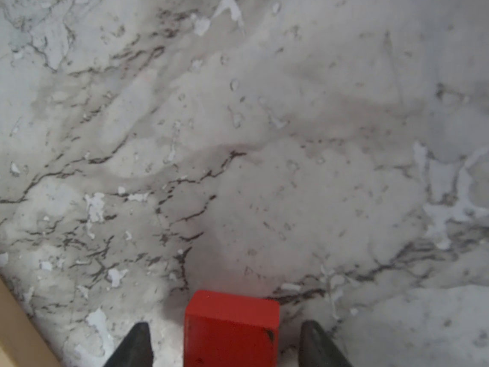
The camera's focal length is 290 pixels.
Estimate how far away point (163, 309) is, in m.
0.106
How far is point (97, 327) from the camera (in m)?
0.112
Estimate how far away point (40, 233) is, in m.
0.112
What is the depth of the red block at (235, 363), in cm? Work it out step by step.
Actual size ≈ 2.8 cm
Opposite edges: (183, 362), (275, 365)
Size in pixels = √((275 - 183)² + (365 - 362)²) = 92 px
Distance = focal length × actual size / size in pixels = 290 × 2.8 / 92 = 8.8 cm
